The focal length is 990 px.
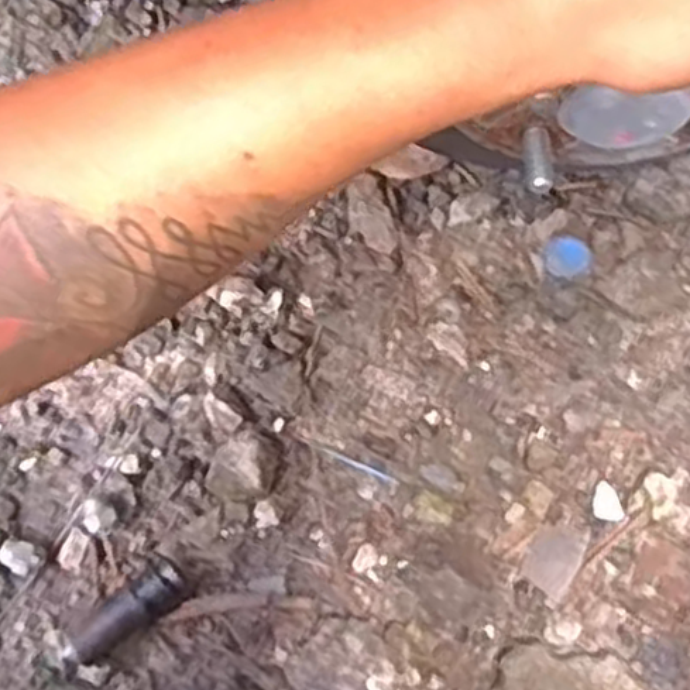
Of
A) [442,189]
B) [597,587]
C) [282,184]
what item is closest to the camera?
[282,184]

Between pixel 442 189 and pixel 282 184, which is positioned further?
pixel 442 189

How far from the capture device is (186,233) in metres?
0.257

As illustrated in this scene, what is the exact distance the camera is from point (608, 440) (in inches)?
25.88

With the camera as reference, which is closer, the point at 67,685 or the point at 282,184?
the point at 282,184

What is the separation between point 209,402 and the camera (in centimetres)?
67.6

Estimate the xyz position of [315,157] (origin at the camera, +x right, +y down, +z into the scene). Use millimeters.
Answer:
(-8, -48, 253)

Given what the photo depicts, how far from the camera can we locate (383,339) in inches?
26.96

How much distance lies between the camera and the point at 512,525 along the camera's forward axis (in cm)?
64.9

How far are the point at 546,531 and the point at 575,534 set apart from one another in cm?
1.8

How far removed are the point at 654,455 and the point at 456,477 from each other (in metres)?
0.131

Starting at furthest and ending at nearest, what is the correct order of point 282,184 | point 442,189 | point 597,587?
1. point 442,189
2. point 597,587
3. point 282,184

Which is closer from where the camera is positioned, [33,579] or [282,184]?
[282,184]

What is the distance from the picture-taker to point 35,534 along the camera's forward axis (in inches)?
26.60

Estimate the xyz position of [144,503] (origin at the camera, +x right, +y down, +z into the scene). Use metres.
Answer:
(-0.134, 0.105, 0.674)

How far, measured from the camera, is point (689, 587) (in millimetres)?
634

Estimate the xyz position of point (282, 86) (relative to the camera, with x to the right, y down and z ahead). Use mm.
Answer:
(-16, -65, 247)

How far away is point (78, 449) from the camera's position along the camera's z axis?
2.262ft

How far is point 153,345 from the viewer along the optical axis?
2.314ft

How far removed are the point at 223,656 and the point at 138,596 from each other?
2.69 inches

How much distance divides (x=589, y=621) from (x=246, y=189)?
46.7cm

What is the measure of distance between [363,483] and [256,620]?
0.363ft

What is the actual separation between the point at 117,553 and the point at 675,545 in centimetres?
36.4
